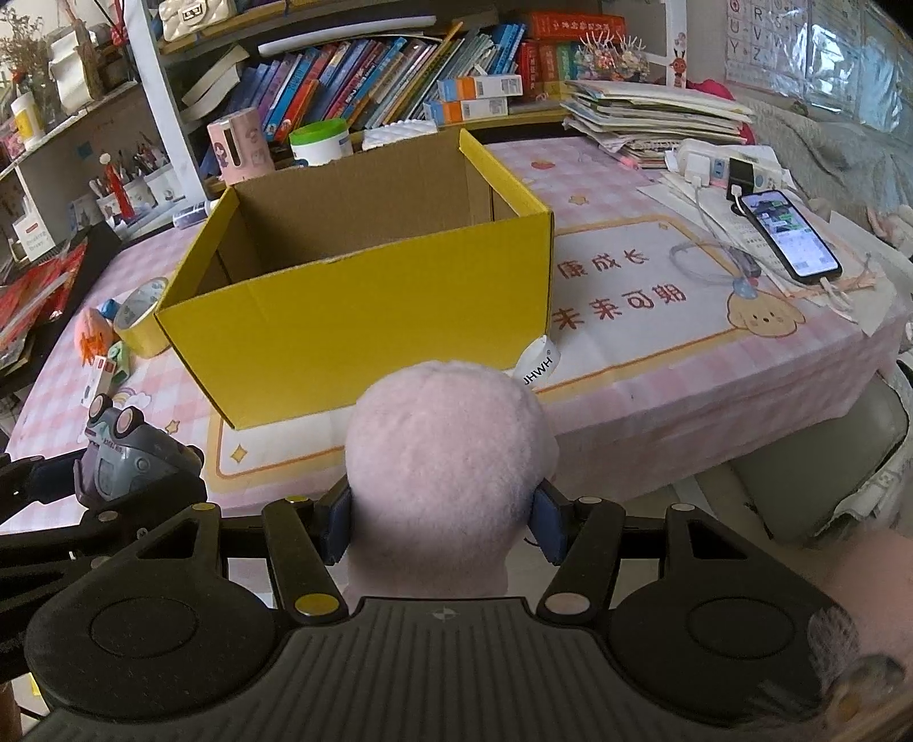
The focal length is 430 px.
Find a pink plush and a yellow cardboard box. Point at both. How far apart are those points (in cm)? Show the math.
Pink plush: pixel (448, 447), depth ≈ 11.2 cm
Yellow cardboard box: pixel (318, 282), depth ≈ 23.4 cm
Difference in the image plane ≈ 10.3 cm
Depth difference = 23.4 - 11.2 = 12.2 cm
Distance = √(difference in the image plane² + depth difference²) = √(10.3² + 12.2²) = 16.0 cm
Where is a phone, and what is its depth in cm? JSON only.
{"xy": [762, 212], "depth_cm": 38.9}
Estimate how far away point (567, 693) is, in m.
0.039
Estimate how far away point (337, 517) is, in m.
0.101
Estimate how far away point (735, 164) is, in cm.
43.9
